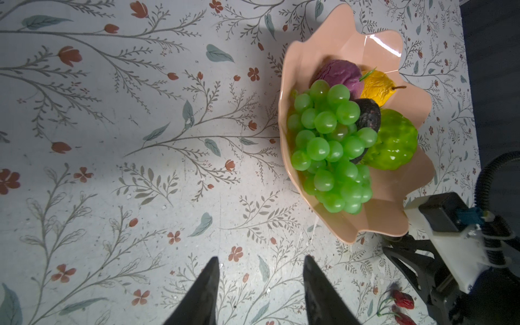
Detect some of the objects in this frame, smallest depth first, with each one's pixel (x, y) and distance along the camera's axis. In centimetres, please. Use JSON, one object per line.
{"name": "red flower bud", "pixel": [60, 147], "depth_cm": 15.2}
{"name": "red flower bud", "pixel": [67, 54], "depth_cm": 15.7}
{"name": "green grape bunch", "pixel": [328, 137], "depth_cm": 16.6}
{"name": "red flower bud", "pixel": [110, 28], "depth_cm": 17.0}
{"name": "black avocado", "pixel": [370, 116], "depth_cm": 18.1}
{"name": "green bumpy fruit", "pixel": [396, 144], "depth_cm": 20.7}
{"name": "purple wrinkled fruit", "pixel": [335, 72], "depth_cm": 20.8}
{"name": "pink flower-shaped bowl", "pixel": [338, 37], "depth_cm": 22.0}
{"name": "yellow fruit", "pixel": [378, 87], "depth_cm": 22.1}

